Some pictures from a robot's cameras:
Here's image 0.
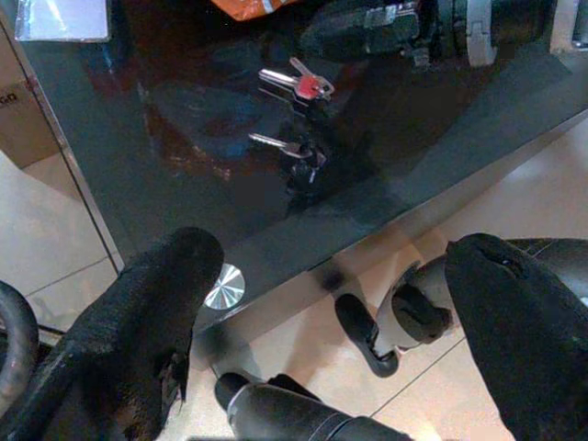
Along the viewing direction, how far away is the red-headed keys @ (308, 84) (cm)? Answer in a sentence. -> The red-headed keys @ (308, 84) sits 28.2 centimetres from the camera.
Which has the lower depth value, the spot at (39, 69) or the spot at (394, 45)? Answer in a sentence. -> In the comparison between the spot at (39, 69) and the spot at (394, 45), the closer to the camera is the spot at (394, 45).
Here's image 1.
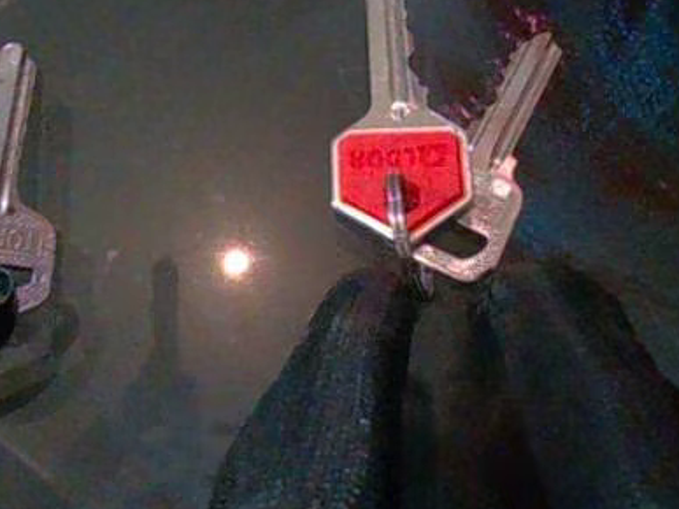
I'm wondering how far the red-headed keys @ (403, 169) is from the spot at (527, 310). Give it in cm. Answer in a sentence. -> The Euclidean distance from the spot at (527, 310) to the red-headed keys @ (403, 169) measures 3.2 centimetres.
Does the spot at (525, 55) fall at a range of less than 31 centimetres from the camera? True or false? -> true
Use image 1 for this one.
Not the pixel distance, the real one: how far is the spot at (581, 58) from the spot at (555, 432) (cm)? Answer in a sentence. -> The distance of the spot at (581, 58) from the spot at (555, 432) is about 9.0 centimetres.
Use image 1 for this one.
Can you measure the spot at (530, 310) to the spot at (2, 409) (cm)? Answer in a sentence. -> The spot at (530, 310) and the spot at (2, 409) sit about 8.4 centimetres from each other.
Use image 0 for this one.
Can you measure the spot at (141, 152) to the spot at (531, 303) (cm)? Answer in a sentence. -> The 3D distance between the spot at (141, 152) and the spot at (531, 303) comes to 23.7 centimetres.
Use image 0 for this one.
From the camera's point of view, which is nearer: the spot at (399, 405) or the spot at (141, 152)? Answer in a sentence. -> Of the spot at (399, 405) and the spot at (141, 152), the one in front from the camera's view is the spot at (141, 152).
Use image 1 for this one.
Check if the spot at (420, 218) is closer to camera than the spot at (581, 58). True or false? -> true
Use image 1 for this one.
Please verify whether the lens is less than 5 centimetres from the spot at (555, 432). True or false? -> false
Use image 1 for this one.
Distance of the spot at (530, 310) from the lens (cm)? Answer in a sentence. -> Seen from the camera, the spot at (530, 310) lies at a depth of 8.6 centimetres.
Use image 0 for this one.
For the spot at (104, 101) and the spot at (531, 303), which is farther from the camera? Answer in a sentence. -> Seen from the camera, of the spot at (104, 101) and the spot at (531, 303) the further one is the spot at (104, 101).
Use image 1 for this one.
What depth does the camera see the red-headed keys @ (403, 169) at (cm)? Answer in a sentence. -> The z-distance from the camera to the red-headed keys @ (403, 169) is 10.8 centimetres.
